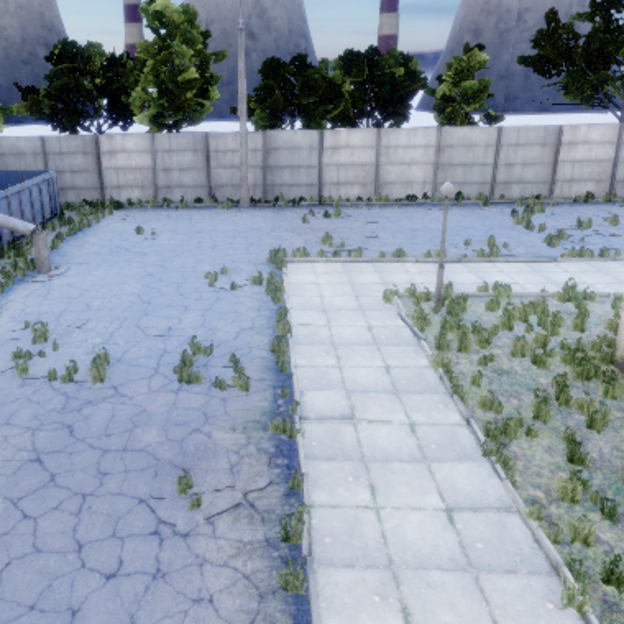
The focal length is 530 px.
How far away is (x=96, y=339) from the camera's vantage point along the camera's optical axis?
41.6 ft

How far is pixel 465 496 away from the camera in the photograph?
8.77 metres

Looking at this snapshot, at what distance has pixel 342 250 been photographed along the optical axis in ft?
64.3

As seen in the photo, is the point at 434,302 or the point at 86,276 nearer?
the point at 434,302

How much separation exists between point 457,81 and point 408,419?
2536 centimetres

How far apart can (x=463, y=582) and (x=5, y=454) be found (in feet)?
23.7

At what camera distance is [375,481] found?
8.93 metres

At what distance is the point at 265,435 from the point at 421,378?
3.80 metres

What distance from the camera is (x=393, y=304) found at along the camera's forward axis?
15252 millimetres

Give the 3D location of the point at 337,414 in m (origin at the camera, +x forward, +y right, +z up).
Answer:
(10.38, 0.39, -1.82)

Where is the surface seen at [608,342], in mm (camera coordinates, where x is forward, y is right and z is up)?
(13449, 6602, -525)

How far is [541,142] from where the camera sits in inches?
1066

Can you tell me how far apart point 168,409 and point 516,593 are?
6.07 meters

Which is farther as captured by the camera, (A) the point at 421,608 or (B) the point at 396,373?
(B) the point at 396,373

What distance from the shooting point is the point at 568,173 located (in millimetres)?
27991

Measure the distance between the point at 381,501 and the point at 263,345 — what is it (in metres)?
5.13

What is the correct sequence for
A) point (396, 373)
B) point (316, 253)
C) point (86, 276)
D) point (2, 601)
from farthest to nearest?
point (316, 253) → point (86, 276) → point (396, 373) → point (2, 601)

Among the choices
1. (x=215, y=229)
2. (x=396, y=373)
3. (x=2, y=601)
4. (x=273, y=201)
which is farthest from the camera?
(x=273, y=201)

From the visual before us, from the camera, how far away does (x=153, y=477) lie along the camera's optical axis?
862cm

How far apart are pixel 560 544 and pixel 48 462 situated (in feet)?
25.1

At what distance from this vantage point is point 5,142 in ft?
80.3

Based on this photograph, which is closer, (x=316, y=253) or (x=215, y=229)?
(x=316, y=253)

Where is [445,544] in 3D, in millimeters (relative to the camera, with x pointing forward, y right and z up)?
(7980, 1692, -3006)
